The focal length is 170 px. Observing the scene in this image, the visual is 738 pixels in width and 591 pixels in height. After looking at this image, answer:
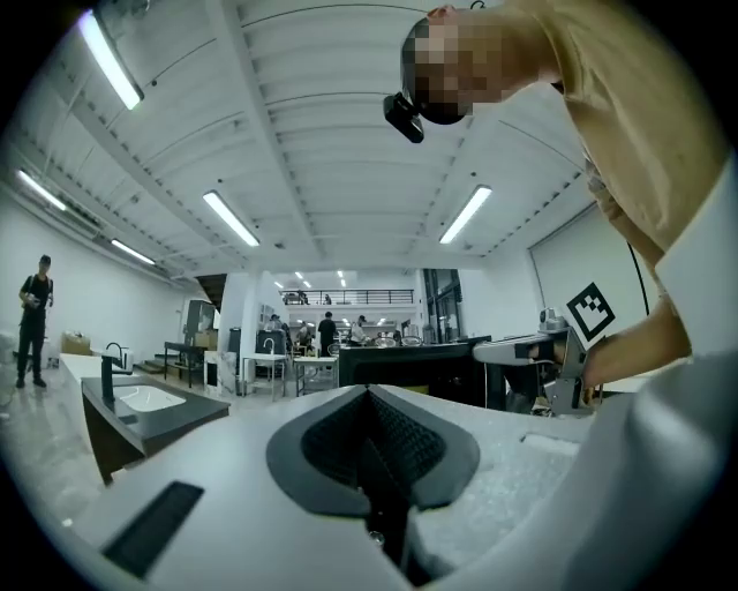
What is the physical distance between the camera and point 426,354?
1.325 feet

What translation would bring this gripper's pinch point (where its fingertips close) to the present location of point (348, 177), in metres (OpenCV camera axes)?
(-0.238, -1.473, 1.726)

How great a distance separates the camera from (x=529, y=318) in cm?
256.9

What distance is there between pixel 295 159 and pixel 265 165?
0.363 meters

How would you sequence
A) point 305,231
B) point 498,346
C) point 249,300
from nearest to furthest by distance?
1. point 498,346
2. point 305,231
3. point 249,300

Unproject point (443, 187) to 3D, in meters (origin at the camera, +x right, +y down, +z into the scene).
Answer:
(0.948, -1.368, 1.886)

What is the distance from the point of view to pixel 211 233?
2.473 meters

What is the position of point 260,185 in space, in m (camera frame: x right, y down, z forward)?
(-1.365, -1.401, 1.773)

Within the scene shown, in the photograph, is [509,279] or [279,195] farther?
[509,279]

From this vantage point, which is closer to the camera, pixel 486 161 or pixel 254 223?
pixel 486 161

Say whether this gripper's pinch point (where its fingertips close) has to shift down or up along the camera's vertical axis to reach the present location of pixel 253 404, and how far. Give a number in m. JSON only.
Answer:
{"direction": "down", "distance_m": 1.767}

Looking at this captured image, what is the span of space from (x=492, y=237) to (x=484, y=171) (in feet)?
5.881

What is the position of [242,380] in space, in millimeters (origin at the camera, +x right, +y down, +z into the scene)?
(-2463, 1661, 2789)

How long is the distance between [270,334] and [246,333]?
1.666 ft

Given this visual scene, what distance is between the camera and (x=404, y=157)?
1574mm

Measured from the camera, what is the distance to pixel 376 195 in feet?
7.027

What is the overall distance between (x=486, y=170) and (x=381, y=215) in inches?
61.86

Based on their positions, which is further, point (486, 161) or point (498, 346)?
point (486, 161)

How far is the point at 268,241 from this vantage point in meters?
2.986

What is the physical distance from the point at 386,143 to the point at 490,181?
145.4 cm

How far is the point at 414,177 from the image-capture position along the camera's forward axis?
1.833 m

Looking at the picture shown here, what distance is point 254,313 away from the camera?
10.858 ft

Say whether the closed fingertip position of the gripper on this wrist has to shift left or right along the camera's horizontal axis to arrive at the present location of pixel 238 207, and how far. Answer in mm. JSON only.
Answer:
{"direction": "left", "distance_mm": 1919}

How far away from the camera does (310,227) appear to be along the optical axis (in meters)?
2.668

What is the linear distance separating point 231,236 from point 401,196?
3.060m

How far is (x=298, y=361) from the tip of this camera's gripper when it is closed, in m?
3.172

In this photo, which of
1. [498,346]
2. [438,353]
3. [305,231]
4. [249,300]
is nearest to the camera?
[498,346]
